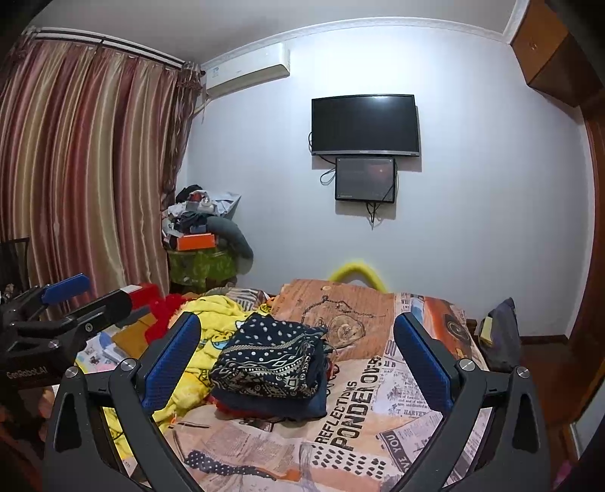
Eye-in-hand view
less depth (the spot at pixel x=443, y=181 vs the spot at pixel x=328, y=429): The spot at pixel x=328, y=429
